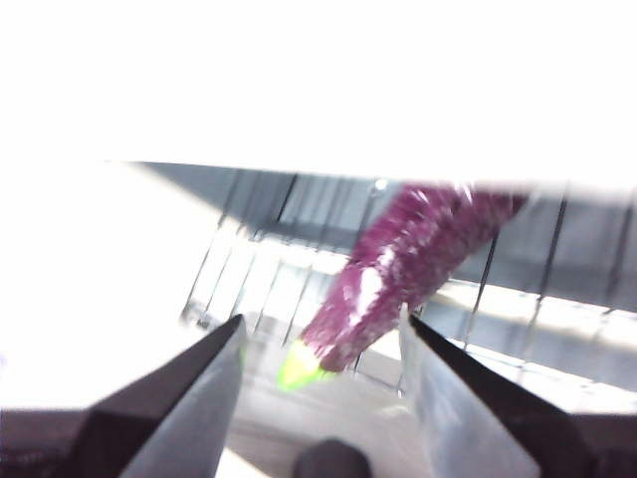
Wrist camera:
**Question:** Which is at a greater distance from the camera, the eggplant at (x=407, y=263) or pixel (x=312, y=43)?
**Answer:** The eggplant at (x=407, y=263)

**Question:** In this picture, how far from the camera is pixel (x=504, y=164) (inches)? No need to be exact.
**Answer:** 3 in

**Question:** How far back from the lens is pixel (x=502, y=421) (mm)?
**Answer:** 66 mm

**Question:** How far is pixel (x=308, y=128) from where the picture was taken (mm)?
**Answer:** 90 mm

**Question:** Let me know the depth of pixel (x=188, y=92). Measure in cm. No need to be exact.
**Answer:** 12 cm

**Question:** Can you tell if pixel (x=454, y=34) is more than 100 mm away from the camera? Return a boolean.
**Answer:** False

